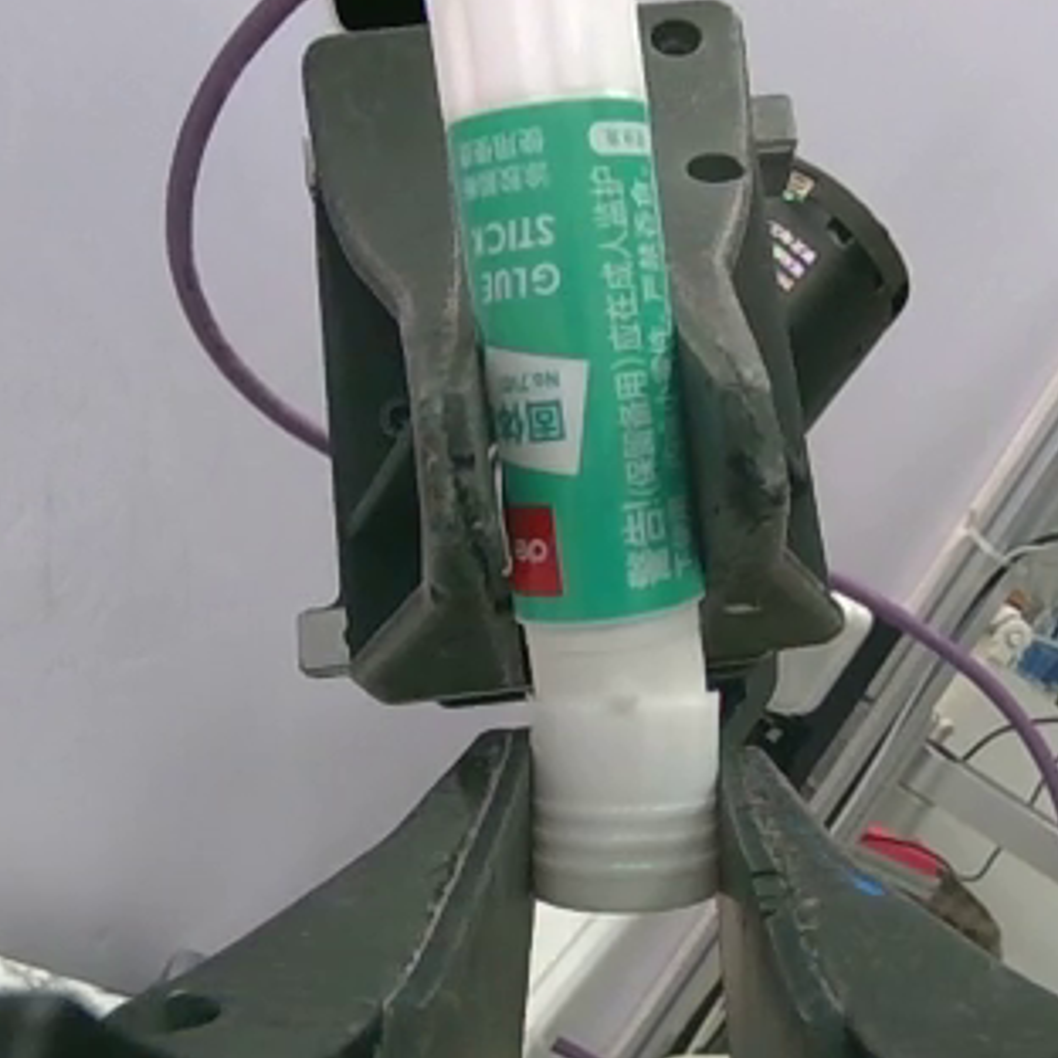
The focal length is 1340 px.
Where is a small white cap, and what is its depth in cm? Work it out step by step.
Position in the image: (534, 28)
Edges: (435, 46), (636, 18)
Size in the image = sqrt((636 - 435)^2 + (46 - 18)^2) = 203 px
Real size ≈ 1.8 cm
Distance = focal length * real size / size in the image = 1340 * 1.8 / 203 = 11.9 cm
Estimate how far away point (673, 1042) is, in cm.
86.3
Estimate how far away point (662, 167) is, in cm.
18.1
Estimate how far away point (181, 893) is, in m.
0.764
